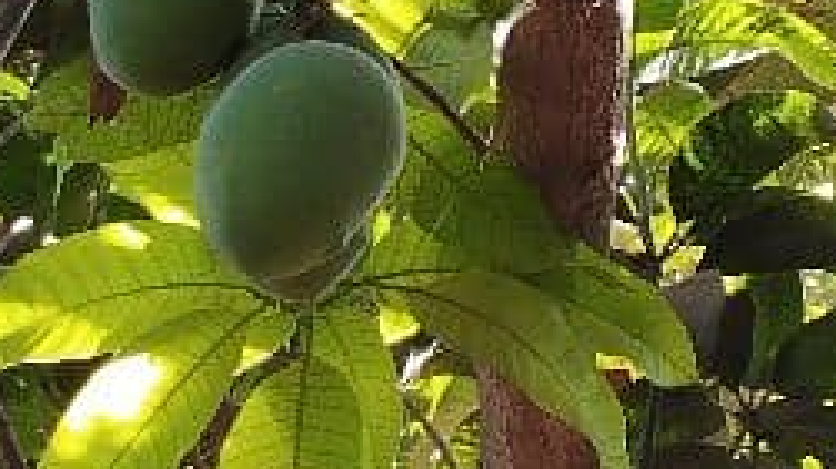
* **farther object (the point at (737,181) | the mango cluster near (218,18)):** The point at (737,181)
* **farther object (the point at (517,167) | the green mango near (298,164)):** The point at (517,167)
* **the point at (394,4) distance from lens:** 1.69 m
* **camera-to-point at (727,357) distance:** 1.73 m
* **real distance the green mango near (298,164) to the mango cluster near (218,18):** 0.09 m
* **distance between the point at (737,181) and the point at (394,4):** 0.21 m
